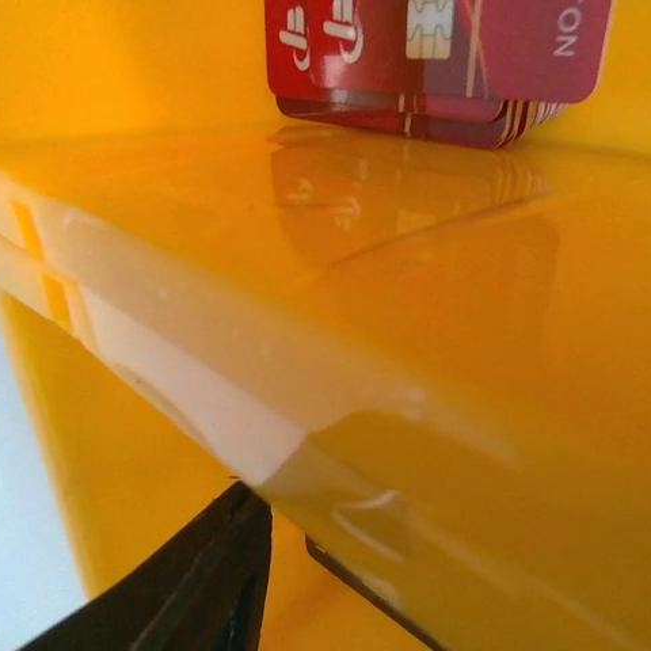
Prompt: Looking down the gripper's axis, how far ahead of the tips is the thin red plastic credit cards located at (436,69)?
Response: Still 2.1cm.

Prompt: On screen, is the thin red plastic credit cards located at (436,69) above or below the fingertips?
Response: In the picture, the thin red plastic credit cards located at (436,69) is above the fingertips.

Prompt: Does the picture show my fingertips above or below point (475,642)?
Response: In the picture, the fingertips are above point (475,642).

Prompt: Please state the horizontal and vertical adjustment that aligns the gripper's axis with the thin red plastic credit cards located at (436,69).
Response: Move the gripper 1.0cm right and 7.1cm up.

